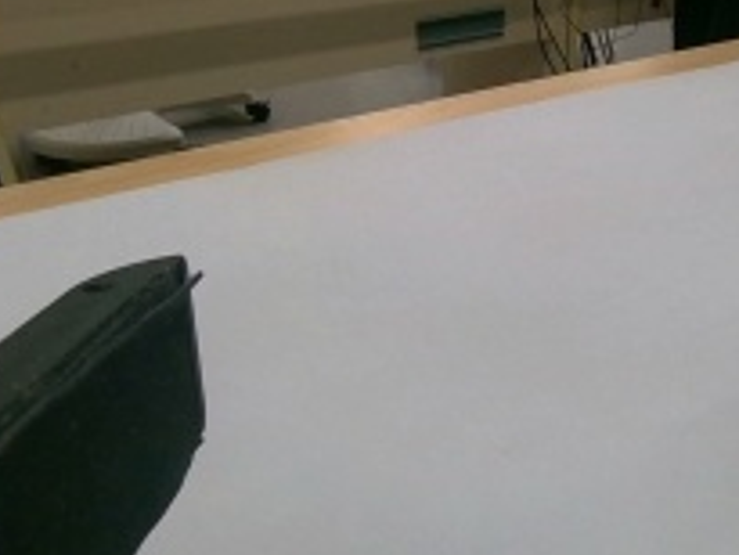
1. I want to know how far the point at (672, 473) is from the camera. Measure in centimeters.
22.2 cm
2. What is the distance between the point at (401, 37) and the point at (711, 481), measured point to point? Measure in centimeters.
146.7 cm
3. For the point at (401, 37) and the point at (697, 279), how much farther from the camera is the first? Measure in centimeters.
126.9 cm
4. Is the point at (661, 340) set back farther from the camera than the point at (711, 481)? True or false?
True
